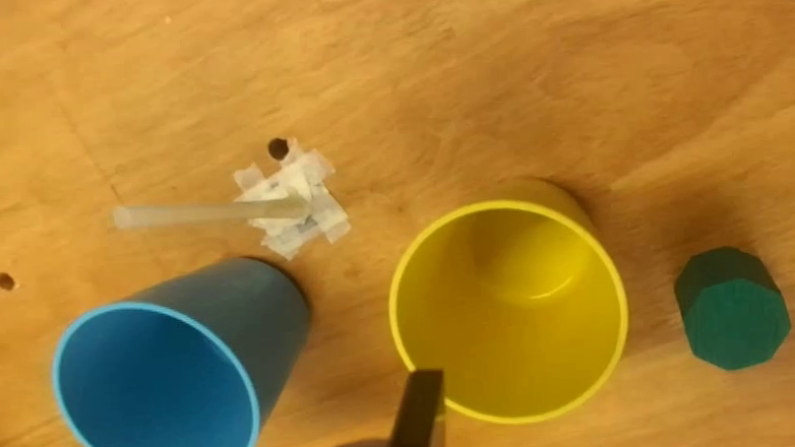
> the green block, width
0.037m
> Find the depth of the green block.
0.270m
> How far would I have to move to get from the blue cup seen at (175, 358) to the smooth yellow cup seen at (508, 306) in a straight line?
0.152m
